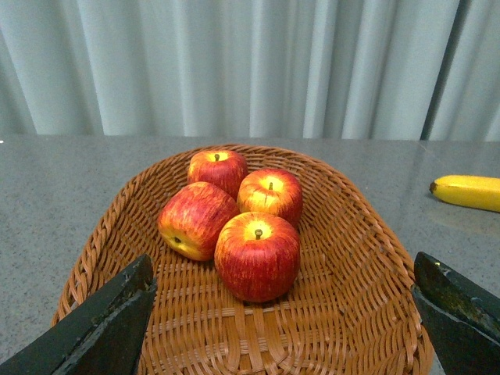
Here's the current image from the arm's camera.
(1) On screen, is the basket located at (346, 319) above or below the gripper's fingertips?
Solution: below
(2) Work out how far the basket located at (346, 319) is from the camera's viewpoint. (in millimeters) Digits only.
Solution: 238
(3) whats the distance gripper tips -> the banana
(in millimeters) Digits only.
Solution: 403
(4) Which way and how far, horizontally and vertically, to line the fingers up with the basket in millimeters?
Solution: 64 right and 137 down
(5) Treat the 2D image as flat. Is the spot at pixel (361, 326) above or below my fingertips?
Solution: below
